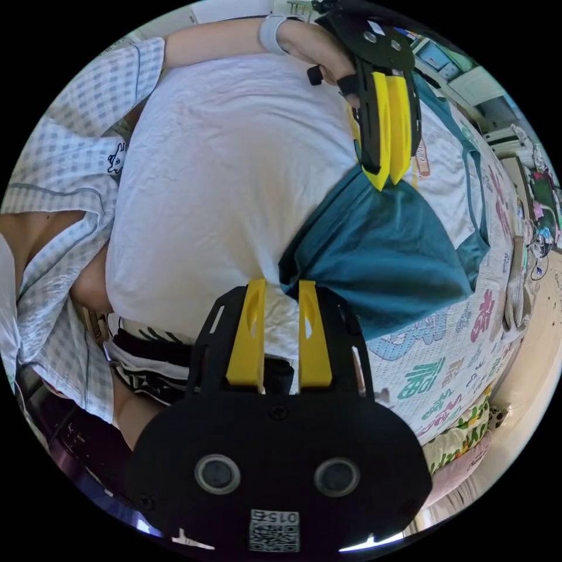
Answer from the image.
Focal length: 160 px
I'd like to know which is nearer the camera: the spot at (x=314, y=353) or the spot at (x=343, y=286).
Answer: spot at (x=314, y=353)
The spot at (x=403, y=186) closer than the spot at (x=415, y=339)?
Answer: yes
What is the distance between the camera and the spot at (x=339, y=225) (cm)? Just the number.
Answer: 16.6
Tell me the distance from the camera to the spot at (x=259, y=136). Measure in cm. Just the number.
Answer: 14.7
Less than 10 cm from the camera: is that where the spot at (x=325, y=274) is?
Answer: no
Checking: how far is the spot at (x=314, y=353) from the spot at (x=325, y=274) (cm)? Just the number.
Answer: 12.4
